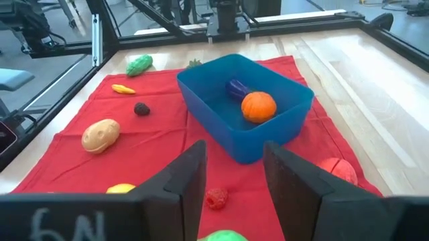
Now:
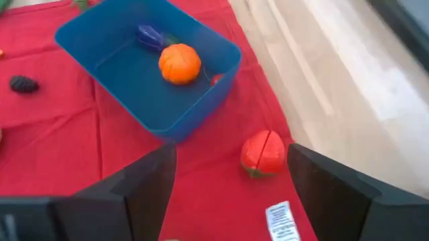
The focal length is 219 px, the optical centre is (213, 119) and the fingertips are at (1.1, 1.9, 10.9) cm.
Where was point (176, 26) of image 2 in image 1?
[258, 81]
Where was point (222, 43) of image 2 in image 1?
[296, 89]
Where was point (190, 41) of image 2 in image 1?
[268, 91]
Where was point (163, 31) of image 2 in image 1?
[248, 86]
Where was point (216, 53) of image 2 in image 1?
[289, 97]
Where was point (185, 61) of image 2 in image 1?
[263, 101]
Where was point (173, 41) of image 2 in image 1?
[255, 91]
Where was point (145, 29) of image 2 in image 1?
[234, 83]
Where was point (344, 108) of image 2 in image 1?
[428, 163]
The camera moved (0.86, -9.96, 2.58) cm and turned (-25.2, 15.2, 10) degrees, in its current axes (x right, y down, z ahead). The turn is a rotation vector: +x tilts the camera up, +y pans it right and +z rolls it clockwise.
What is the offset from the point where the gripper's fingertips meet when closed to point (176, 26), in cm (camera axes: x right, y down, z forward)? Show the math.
In image 1: (258, 81)
Lens distortion: small
Corrected for the turn = (258, 81) rotated by (25.2, -15.2, -10) degrees = (183, -37)
Shift in y = -37 − 26 = -63 px
Pixels from centre = -37 − 119 = -156 px
Depth = (focal length × move down − pixels from centre × move ahead) / shift = (219 × (-9.96) − (-156) × 2.58) / (-63) = (-2181.24 − (-402.48)) / (-63) = -1778.76 / (-63) = 28.2 cm
Right of the camera = (x − centre x) × depth / focal length = (176 − 213) × 28.2 / 219 = -4.8 cm
Down from the camera = (y − centre y) × depth / focal length = (26 − 119) × 28.2 / 219 = -12.0 cm
From the fingertips = (right, down, depth) − fingertips = (-4.8, -12.0, 28.2) − (1.1, 1.9, 10.9) = (-5.9, -13.9, 17.3) cm
If I closed now, would that point be between the fingertips? no
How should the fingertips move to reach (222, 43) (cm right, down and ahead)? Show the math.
In image 1: (296, 89)
Lens distortion: small
Corrected for the turn = (296, 89) rotated by (25.2, -15.2, -10) degrees = (227, -29)
Shift in y = -29 − 43 = -72 px
Pixels from centre = -29 − 119 = -148 px
Depth = (focal length × move down − pixels from centre × move ahead) / shift = (219 × (-9.96) − (-148) × 2.58) / (-72) = (-2181.24 − (-381.84)) / (-72) = -1799.4 / (-72) = 25.0 cm
Right of the camera = (x − centre x) × depth / focal length = (222 − 213) × 25.0 / 219 = 1.0 cm
Down from the camera = (y − centre y) × depth / focal length = (43 − 119) × 25.0 / 219 = -8.7 cm
From the fingertips = (right, down, depth) − fingertips = (1.0, -8.7, 25.0) − (1.1, 1.9, 10.9) = (-0.1, -10.6, 14.1) cm
If I closed now, would that point be between the fingertips? no
